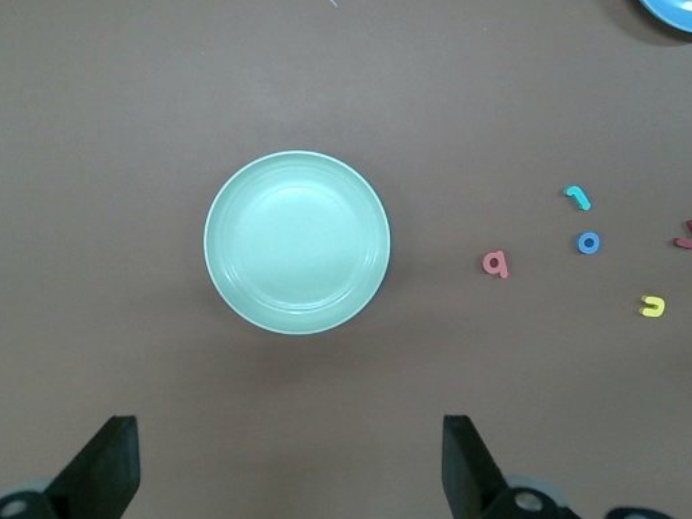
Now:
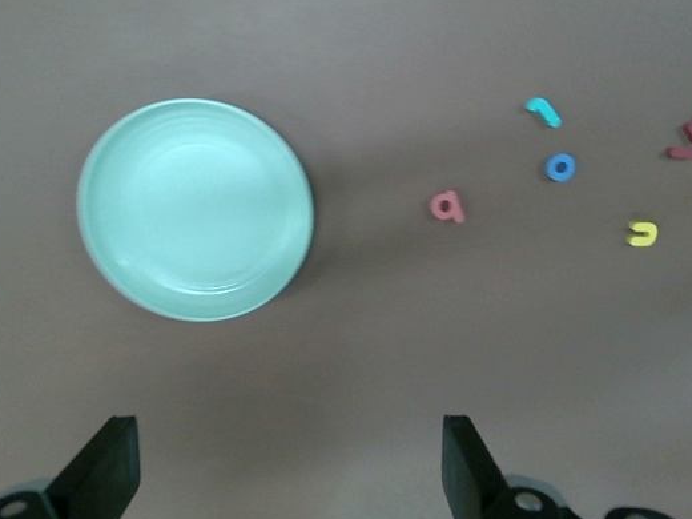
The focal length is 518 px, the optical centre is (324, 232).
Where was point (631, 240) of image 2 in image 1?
[643, 310]
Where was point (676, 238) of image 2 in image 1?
[680, 314]
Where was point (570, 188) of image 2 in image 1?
[595, 261]
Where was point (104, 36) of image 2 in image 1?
[248, 98]
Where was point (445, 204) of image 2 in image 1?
[494, 261]
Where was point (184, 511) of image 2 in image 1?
[230, 514]
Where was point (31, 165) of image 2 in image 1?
[168, 188]
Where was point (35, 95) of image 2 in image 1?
[185, 134]
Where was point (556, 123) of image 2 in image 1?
[587, 207]
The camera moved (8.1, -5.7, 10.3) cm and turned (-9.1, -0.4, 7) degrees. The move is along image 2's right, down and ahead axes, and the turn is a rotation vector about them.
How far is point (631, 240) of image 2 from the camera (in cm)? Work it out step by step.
Match in image 1: (643, 310)
Lens distortion: small
With the camera's turn undone = (643, 310) rotated by (9.1, 0.4, -7) degrees = (648, 188)
Shift in y = 188 − 240 = -52 px
Pixels from centre = 188 − 232 = -44 px
Depth = (focal length × move down − pixels from centre × move ahead) / shift = (518 × (-5.7) − (-44) × 10.3) / (-52) = (-2952.6 − (-453.2)) / (-52) = -2499.4 / (-52) = 48.1 cm
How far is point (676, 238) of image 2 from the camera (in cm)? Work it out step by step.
Match in image 1: (680, 314)
Lens distortion: small
With the camera's turn undone = (680, 314) rotated by (9.1, 0.4, -7) degrees = (686, 187)
Shift in y = 187 − 238 = -51 px
Pixels from centre = 187 − 232 = -45 px
Depth = (focal length × move down − pixels from centre × move ahead) / shift = (518 × (-5.7) − (-45) × 10.3) / (-51) = (-2952.6 − (-463.5)) / (-51) = -2489.1 / (-51) = 48.8 cm
